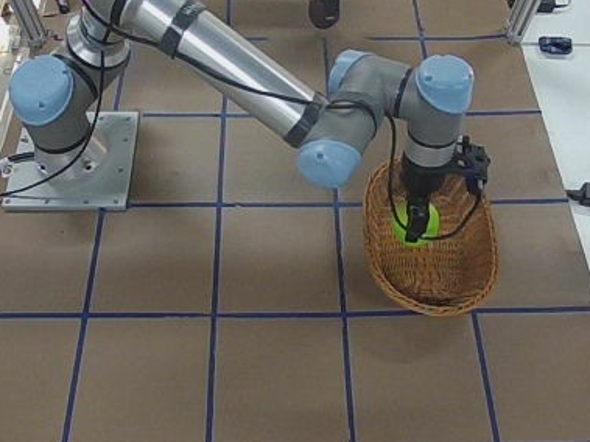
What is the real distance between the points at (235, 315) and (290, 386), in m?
0.165
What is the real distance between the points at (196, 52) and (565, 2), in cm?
132.0
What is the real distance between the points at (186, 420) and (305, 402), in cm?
20.6
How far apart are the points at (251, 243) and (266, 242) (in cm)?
3.1
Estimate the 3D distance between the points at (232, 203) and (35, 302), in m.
0.425
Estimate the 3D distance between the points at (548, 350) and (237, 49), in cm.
75.8
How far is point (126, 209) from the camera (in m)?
1.182
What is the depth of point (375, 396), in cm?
99.2
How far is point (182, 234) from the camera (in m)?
1.150
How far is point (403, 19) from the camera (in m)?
1.454
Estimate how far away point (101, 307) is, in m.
1.077
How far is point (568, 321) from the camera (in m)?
1.054
